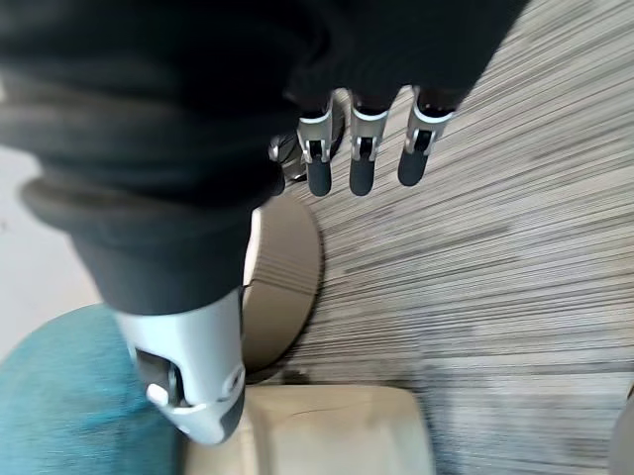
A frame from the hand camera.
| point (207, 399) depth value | 7.8 centimeters |
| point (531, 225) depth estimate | 57.8 centimeters |
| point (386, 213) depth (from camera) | 79.9 centimeters |
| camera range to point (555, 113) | 59.9 centimeters |
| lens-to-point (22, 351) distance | 29.6 centimeters |
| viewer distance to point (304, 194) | 104.1 centimeters |
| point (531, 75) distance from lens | 64.6 centimeters |
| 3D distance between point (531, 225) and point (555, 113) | 22.6 centimeters |
